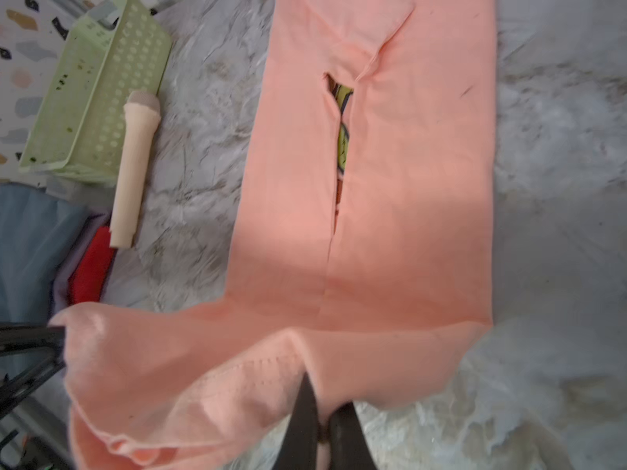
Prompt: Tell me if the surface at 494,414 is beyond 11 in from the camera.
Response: No

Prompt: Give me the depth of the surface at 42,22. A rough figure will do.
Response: Estimated at 0.56 m.

